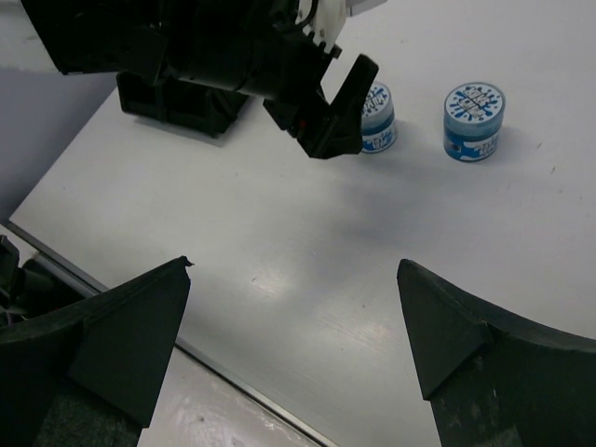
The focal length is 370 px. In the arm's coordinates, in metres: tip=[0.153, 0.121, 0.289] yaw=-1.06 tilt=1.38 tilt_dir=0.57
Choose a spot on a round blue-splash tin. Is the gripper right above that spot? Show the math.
Round blue-splash tin: pixel (475, 106)
Spot straight below the gripper: (388, 360)
Gap right in the image ≈ 0.131 m
Gap up in the image ≈ 0.251 m
Image right, in the arm's axes = (cos(yaw), sin(yaw)) = (cos(-1.06), sin(-1.06)) = (0.489, -0.872)
Image up, in the arm's axes = (-sin(yaw), cos(yaw)) = (0.872, 0.489)
Move = gap right × image right + gap up × image up = 0.131 × (0.489, -0.872) + 0.251 × (0.872, 0.489) = (0.283, 0.009) m
Target = tip + move = (0.153, 0.121) + (0.283, 0.009) = (0.436, 0.130) m
Distance to move = √(0.283² + 0.009²) = 0.283 m
Lined up (within 0.02 m)? 0.283 ≥ 0.02, so no
